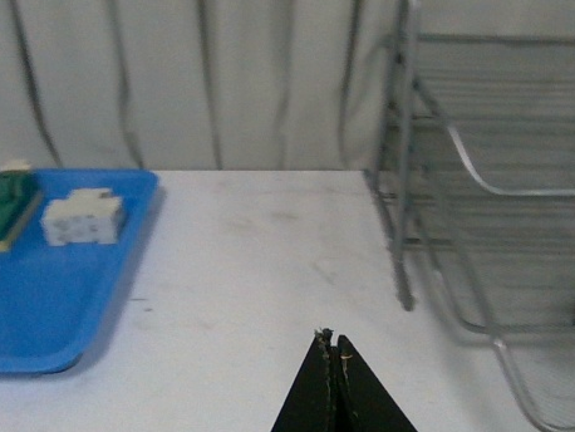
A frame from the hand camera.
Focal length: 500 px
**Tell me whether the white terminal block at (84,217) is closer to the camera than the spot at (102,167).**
Yep

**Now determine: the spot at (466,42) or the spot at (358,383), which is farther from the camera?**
spot at (466,42)

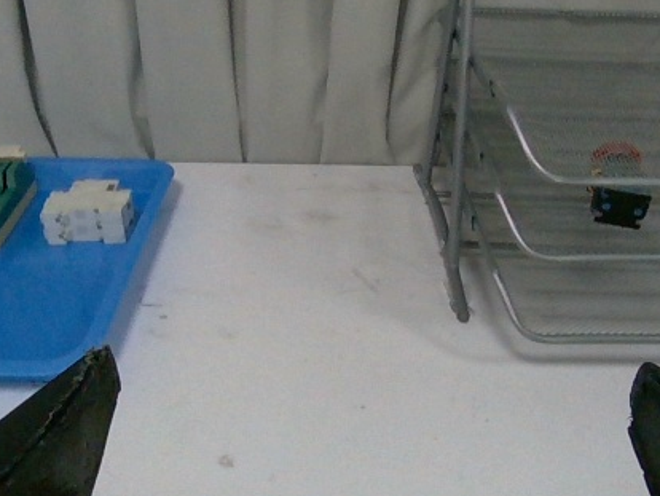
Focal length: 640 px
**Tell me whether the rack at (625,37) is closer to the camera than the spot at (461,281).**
Nope

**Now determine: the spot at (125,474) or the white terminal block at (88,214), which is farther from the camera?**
white terminal block at (88,214)

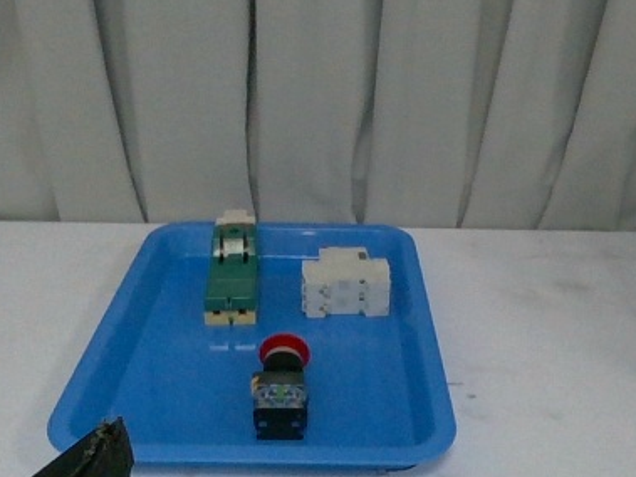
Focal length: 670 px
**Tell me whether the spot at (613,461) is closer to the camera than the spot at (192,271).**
Yep

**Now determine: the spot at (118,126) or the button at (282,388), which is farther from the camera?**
spot at (118,126)

